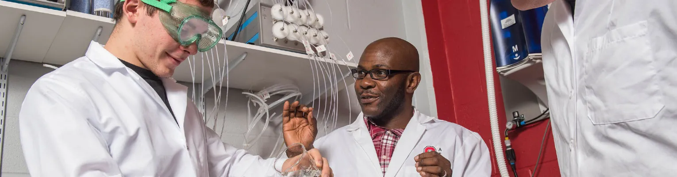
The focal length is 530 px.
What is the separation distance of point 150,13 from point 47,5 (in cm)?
47

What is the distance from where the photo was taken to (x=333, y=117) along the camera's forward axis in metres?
2.50

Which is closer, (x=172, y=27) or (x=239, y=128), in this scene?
(x=172, y=27)

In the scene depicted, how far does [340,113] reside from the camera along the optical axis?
256 cm

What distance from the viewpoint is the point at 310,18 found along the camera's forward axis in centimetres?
214

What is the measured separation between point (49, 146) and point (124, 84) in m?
0.25

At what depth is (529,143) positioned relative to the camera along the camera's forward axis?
2.29 meters

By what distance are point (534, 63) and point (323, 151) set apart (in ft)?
2.94

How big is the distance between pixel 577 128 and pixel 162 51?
40.3 inches

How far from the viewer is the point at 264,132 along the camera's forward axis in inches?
91.3

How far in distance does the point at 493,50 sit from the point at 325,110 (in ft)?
2.63

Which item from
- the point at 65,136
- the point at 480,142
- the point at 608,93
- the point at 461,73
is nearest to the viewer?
the point at 65,136

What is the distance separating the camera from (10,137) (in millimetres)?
1755

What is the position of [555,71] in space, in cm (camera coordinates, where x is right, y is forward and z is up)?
(59, 145, 5)

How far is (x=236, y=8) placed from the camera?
7.88ft

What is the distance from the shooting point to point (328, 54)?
2160mm

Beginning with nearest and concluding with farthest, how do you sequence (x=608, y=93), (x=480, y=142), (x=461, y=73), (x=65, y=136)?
1. (x=65, y=136)
2. (x=608, y=93)
3. (x=480, y=142)
4. (x=461, y=73)

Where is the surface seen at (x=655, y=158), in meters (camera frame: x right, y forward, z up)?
(0.65, 1.10, -0.14)

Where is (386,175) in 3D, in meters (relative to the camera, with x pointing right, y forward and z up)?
(0.17, 1.86, -0.30)

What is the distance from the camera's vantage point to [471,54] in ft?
8.62

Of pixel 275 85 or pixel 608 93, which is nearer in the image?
pixel 608 93

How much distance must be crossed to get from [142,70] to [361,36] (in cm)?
160
